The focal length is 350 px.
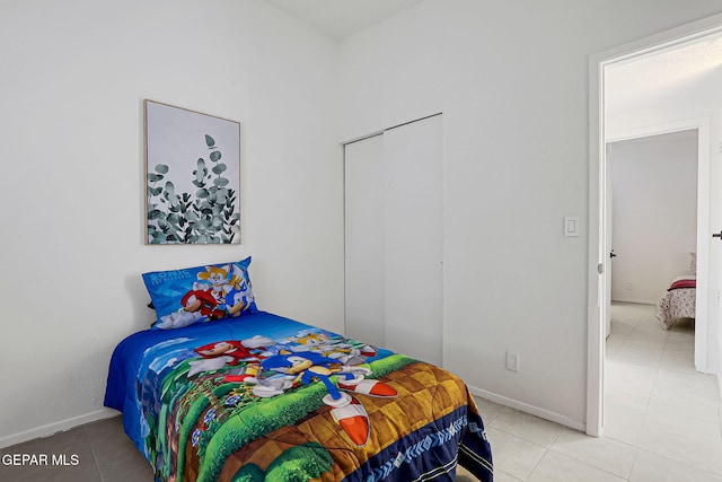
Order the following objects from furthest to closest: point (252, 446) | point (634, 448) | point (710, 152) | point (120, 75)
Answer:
point (710, 152) → point (120, 75) → point (634, 448) → point (252, 446)

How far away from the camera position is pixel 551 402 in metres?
2.13

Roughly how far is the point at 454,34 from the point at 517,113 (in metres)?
0.81

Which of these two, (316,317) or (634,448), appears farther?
(316,317)

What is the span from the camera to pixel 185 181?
2467 millimetres

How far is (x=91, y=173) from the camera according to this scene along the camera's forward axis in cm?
213

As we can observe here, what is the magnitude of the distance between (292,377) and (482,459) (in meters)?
0.88

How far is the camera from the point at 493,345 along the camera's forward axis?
2.38 m

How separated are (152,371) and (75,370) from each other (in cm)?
85

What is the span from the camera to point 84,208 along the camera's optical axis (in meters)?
2.11

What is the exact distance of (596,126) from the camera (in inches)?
76.6

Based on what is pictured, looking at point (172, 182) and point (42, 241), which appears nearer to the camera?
point (42, 241)

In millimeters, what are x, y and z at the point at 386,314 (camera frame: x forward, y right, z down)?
(3074, 222, 640)

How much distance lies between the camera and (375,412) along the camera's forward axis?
48.1 inches

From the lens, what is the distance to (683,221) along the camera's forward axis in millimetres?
5441

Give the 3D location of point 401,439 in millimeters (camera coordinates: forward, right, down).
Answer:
(1231, 140, 695)

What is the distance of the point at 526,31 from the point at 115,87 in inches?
102

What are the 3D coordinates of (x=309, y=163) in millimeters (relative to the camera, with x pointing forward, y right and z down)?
(3242, -473, -717)

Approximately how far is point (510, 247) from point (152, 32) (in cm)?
276

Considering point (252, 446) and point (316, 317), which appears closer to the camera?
point (252, 446)

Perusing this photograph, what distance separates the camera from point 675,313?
3.97 metres

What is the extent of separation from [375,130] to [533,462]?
2.58 metres

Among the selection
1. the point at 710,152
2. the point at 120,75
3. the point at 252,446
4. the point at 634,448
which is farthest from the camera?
the point at 710,152
